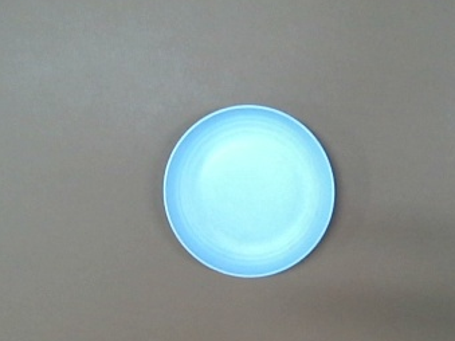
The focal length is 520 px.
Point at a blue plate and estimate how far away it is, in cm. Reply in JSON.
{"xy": [248, 179], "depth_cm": 61.7}
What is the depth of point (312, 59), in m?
0.591
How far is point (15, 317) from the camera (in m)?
0.681
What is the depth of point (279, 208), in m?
0.620
